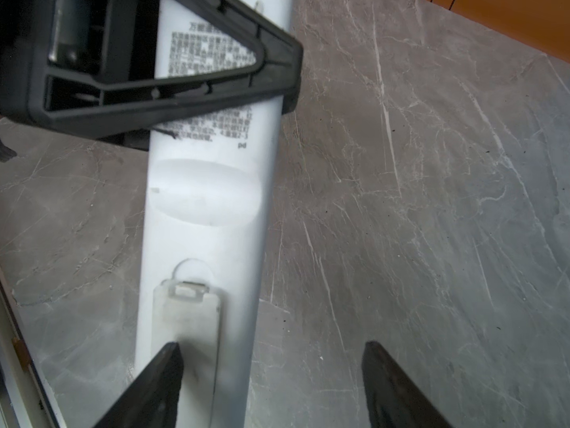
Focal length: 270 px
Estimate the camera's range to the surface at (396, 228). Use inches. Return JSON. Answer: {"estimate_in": 11.6}
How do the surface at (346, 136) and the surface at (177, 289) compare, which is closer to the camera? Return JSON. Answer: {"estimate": "surface at (177, 289)"}
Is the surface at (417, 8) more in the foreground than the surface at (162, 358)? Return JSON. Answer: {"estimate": false}
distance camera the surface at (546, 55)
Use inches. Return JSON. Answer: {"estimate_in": 15.2}
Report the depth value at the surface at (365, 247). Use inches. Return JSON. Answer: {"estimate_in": 11.3}
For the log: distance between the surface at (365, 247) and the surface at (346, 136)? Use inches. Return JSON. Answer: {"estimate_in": 5.5}
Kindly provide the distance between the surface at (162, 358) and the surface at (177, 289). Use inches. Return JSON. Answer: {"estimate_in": 0.9}
